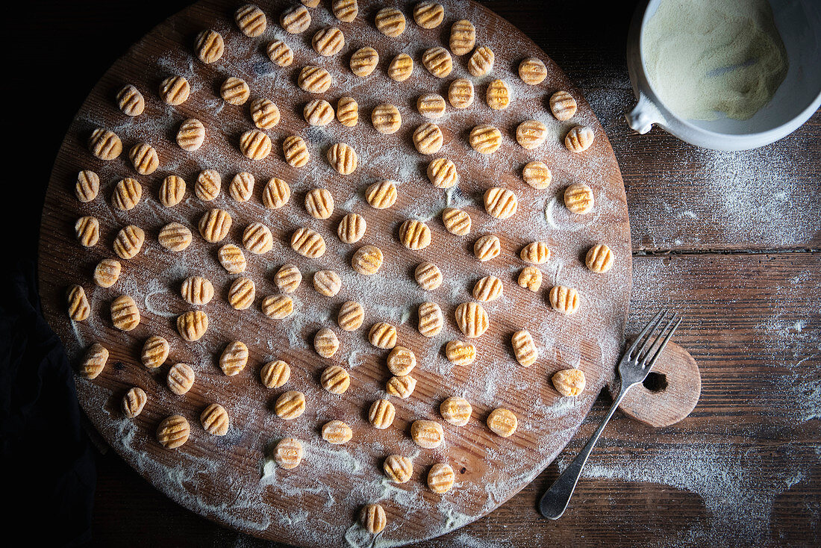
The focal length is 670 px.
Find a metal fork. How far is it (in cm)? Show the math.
Pixel: (629, 379)
Opposite edges: (545, 516), (670, 313)
Size in the image = sqrt((670 - 545)**2 + (516 - 313)**2) = 238 px
Physical size ~ 18.8 cm
Distance = focal length * physical size / size in the image = 670 * 18.8 / 238 = 52.9 cm
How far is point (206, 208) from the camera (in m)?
0.53
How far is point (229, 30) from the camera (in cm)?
53.6
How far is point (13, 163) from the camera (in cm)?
55.8
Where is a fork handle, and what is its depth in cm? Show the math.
Pixel: (573, 472)
Opposite edges: (545, 516), (629, 384)
Size in the image = sqrt((629 - 545)**2 + (516 - 384)**2) = 156 px
Physical size ~ 12.5 cm
Distance = focal length * physical size / size in the image = 670 * 12.5 / 156 = 53.7 cm
